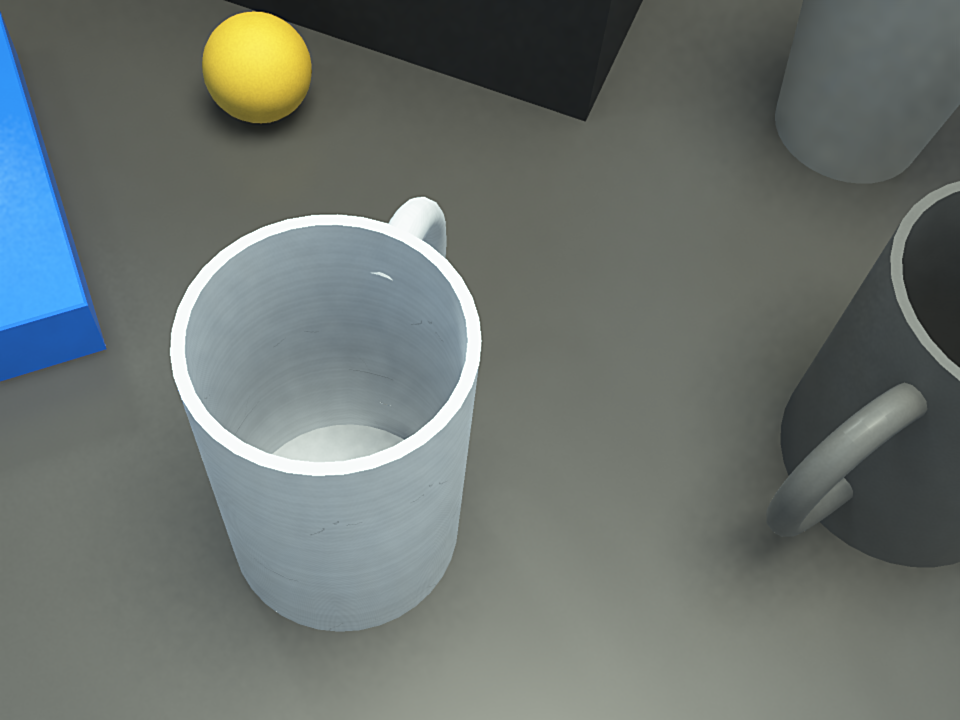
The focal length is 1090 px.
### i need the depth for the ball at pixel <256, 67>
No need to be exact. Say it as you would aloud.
thirty-nine centimetres

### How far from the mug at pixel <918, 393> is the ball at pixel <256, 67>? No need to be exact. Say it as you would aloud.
twenty-five centimetres

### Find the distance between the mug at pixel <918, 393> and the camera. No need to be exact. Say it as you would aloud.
twenty-eight centimetres

